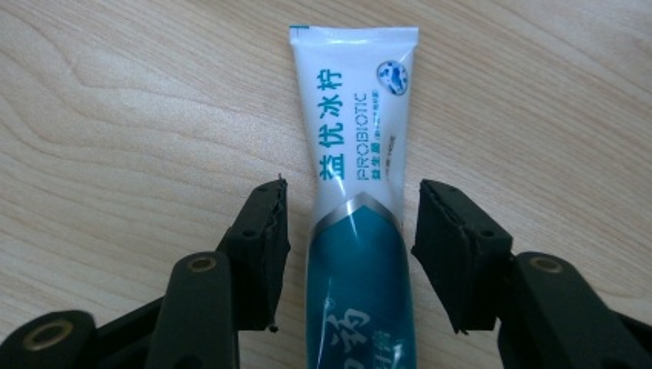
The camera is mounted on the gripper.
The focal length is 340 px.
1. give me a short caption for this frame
Toothpaste-style tube between gripper jaws
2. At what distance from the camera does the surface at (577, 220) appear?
Looks like 12.6 cm.
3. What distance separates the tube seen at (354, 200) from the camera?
Maybe 8.9 cm.
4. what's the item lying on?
a light wood-grain surface
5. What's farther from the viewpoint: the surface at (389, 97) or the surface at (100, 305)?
The surface at (100, 305), I'd say.
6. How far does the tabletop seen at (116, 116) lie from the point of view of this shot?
I'd estimate 12.3 cm.
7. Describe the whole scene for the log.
A white and teal squeeze tube with Chinese text and the word PROBIOTIC lies on a light wood-grain surface. Two black gripper fingers reach in from the bottom corners, one on each side of the tube. Nothing else is on the surface in view.
